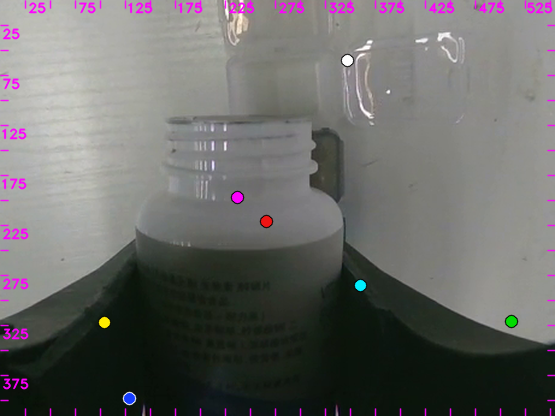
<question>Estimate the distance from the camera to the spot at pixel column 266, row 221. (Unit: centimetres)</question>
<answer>approx. 9.5 centimeters</answer>
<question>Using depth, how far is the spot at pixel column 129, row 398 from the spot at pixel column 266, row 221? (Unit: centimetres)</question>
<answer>approx. 5.1 centimeters</answer>
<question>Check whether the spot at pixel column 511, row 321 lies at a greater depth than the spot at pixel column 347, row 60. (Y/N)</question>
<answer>Y</answer>
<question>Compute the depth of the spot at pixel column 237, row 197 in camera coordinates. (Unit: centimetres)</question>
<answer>approx. 9.6 centimeters</answer>
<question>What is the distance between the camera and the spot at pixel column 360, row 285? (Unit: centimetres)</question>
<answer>approx. 10.1 centimeters</answer>
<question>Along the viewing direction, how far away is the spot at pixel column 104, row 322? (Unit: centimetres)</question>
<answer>approx. 8.5 centimeters</answer>
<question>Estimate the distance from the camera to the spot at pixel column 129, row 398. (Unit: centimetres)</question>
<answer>approx. 10.3 centimeters</answer>
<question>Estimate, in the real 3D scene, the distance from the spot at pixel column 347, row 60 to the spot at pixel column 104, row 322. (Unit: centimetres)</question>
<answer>approx. 13.7 centimeters</answer>
